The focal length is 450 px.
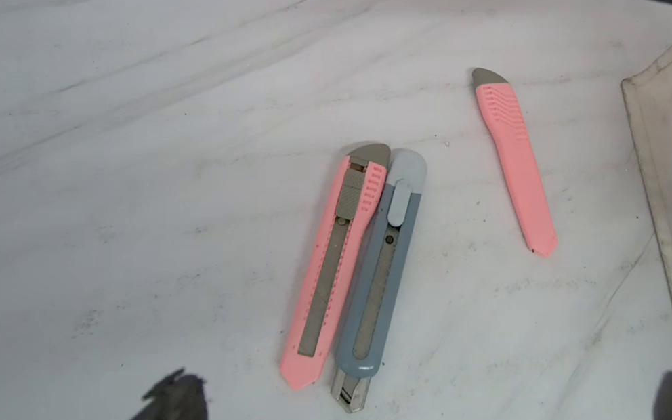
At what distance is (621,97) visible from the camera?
0.38 m

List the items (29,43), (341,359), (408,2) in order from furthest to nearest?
(408,2) > (29,43) > (341,359)

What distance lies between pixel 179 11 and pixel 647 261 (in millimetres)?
422

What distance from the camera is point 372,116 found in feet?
1.19

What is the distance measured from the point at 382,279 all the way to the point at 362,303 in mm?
20

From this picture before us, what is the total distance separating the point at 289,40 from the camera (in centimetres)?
38.7

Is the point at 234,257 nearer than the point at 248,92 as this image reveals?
Yes

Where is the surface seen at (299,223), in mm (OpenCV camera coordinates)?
(-22, 7, 328)

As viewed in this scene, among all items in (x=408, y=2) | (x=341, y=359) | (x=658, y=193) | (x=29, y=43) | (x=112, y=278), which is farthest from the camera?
(x=408, y=2)

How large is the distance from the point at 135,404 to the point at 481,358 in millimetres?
198

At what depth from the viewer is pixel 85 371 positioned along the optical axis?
11.57 inches

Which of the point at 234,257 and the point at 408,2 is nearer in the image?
the point at 234,257

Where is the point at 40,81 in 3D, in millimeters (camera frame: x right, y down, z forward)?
(-200, -87, 361)

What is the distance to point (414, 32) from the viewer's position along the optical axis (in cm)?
39.9

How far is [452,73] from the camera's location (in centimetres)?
38.3

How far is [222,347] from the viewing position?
299 mm

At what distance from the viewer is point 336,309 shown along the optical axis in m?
0.30

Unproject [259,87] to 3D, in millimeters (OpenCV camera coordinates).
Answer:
(-56, -91, 367)

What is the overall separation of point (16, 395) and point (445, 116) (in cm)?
30.5

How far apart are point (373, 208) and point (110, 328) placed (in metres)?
0.16

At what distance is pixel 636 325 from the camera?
30.6cm

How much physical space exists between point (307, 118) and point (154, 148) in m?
0.10

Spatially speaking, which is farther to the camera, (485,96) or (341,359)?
(485,96)
